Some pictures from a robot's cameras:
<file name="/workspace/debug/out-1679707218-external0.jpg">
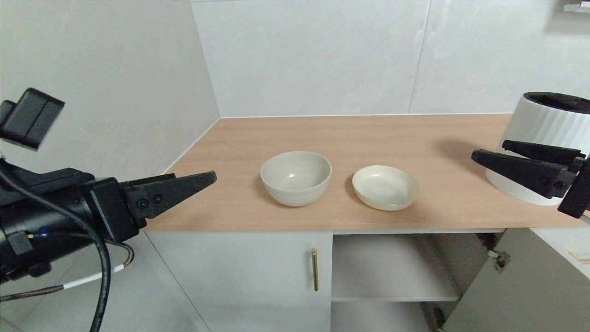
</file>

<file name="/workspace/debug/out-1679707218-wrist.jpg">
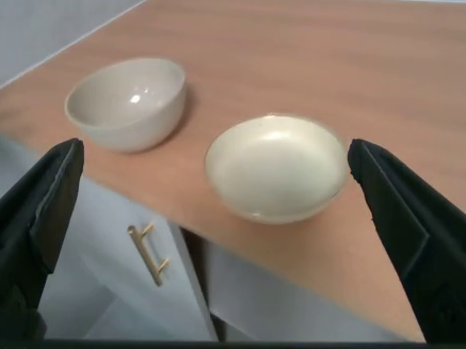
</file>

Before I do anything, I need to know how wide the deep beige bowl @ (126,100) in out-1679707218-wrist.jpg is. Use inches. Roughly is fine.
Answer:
6 inches
